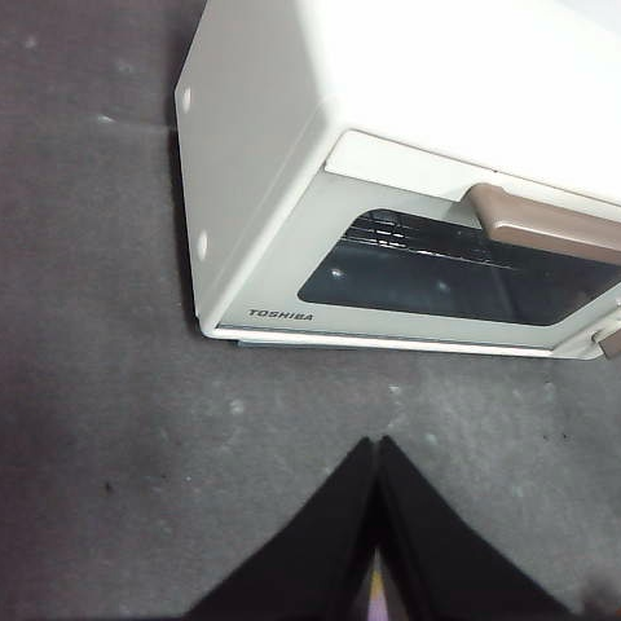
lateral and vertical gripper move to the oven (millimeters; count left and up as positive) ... [-42, +39]
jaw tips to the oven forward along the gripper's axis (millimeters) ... 165
